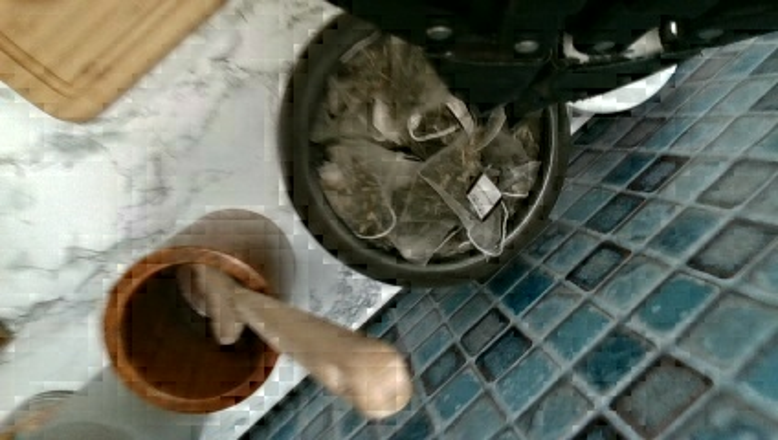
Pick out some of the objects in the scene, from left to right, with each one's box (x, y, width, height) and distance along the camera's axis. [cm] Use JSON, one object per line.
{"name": "wooden cutting board", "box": [0, 0, 224, 121], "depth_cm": 37.9}
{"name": "wooden mortar", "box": [103, 209, 191, 203], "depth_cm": 32.9}
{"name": "wooden pestle", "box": [178, 264, 235, 154], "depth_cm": 14.3}
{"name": "dark round bowl", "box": [279, 15, 292, 271], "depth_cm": 28.6}
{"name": "tea bag", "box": [319, 145, 77, 93], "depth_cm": 29.0}
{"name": "tea bag", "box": [383, 37, 67, 84], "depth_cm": 29.0}
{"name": "tea bag", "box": [387, 178, 72, 86], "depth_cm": 29.5}
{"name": "tea bag", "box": [420, 108, 88, 149], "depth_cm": 28.6}
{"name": "tea bag", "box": [483, 119, 58, 81], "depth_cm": 30.3}
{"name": "white plate", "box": [569, 66, 106, 48], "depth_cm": 36.0}

